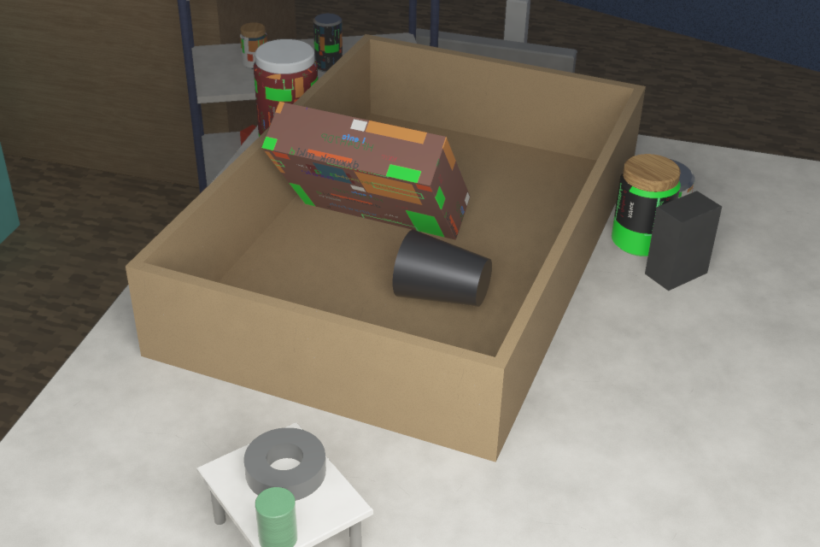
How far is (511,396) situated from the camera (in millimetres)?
1056

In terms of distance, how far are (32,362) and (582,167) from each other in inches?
60.19

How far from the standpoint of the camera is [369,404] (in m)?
1.085

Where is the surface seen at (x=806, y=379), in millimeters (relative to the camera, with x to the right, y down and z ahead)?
(420, 112, 1166)

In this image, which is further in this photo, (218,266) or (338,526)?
(218,266)

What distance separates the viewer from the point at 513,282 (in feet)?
4.229

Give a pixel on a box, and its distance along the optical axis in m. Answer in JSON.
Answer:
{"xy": [369, 169], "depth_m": 1.222}

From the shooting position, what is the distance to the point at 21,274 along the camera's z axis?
277.3 cm

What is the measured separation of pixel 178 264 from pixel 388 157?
0.258 m

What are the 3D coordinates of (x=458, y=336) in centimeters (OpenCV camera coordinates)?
(5.3, 6.9, 120.9)

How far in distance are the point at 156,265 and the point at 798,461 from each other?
2.203 ft

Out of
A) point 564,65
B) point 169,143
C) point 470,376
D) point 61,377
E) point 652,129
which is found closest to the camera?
point 470,376

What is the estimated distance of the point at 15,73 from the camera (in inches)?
120.12

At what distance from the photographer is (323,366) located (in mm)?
1080

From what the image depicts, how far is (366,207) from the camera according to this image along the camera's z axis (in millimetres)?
1346

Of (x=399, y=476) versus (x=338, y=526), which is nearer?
(x=338, y=526)

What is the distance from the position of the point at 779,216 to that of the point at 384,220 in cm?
50.8

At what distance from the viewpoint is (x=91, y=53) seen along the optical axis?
2.939 meters
